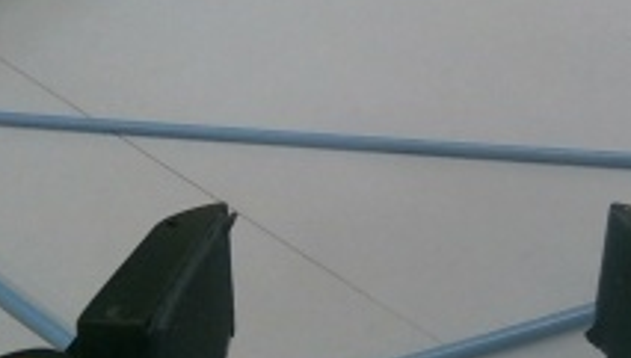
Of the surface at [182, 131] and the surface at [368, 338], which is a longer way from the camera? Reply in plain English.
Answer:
Out of the surface at [182, 131] and the surface at [368, 338], the one further from the camera is the surface at [182, 131].
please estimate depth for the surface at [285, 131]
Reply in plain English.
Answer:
The range from the camera to the surface at [285, 131] is 9.1 inches.
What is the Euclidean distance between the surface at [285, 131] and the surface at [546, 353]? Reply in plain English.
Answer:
Taking depth into account, the surface at [285, 131] and the surface at [546, 353] are 4.6 inches apart.
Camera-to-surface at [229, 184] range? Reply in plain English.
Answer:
The z-distance from the camera to the surface at [229, 184] is 8.6 inches.
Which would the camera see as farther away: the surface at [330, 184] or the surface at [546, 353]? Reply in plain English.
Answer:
Ranking the surface at [330, 184] and the surface at [546, 353] by depth, the farther comes out as the surface at [330, 184].
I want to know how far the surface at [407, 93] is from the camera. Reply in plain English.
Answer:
The camera sees the surface at [407, 93] at a depth of 9.3 inches.
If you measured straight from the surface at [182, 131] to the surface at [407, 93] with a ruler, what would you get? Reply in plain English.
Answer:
Straight-line distance, the surface at [182, 131] to the surface at [407, 93]: 3.2 inches.
